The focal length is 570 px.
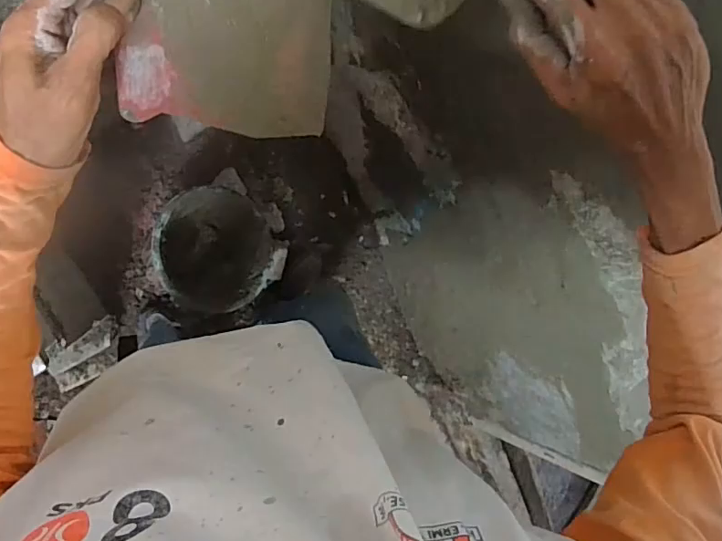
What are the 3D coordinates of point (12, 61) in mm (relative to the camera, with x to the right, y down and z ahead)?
(-175, -112, 237)

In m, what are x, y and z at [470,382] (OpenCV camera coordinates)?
(0.278, 0.268, 1.353)

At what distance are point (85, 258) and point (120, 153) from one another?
278mm

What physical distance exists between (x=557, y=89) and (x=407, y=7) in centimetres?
9.8

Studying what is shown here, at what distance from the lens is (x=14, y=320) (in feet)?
1.012

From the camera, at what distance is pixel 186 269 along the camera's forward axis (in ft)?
4.301

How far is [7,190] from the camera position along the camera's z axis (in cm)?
26.3

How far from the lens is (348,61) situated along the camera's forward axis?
3.643 feet

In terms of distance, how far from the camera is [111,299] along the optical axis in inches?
52.57

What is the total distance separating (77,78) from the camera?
0.801 ft

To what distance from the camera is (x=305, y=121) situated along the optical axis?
355 millimetres

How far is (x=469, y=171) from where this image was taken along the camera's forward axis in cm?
93.2

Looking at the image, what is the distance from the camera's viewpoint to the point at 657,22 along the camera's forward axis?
256 millimetres

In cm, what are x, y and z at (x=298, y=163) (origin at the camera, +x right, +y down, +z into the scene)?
(-16.1, -28.3, 147.1)
